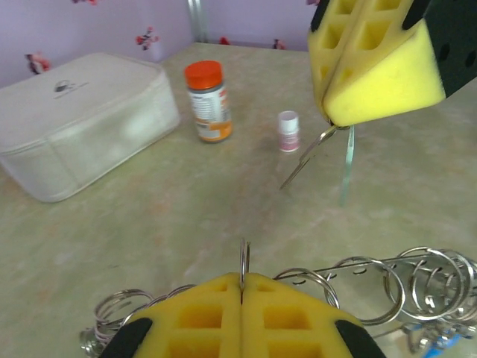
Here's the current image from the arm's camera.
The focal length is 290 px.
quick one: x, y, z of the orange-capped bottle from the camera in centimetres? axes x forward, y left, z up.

(38.1, 4.4, 13.1)

